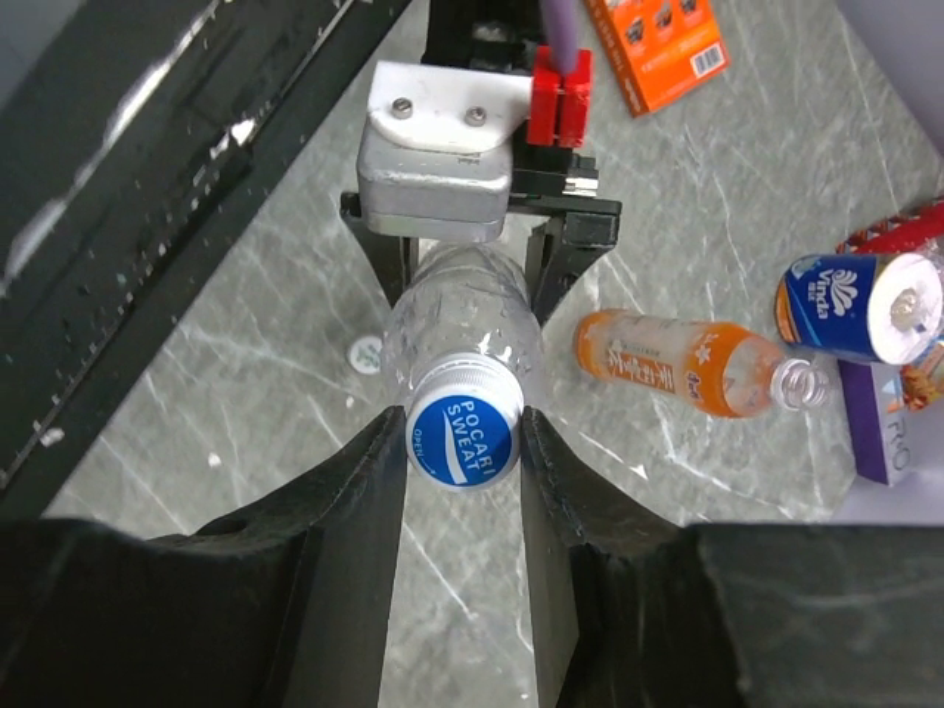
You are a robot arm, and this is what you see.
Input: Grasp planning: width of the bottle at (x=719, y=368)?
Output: 5.4 centimeters.
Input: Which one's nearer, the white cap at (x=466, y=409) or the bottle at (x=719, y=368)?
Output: The white cap.
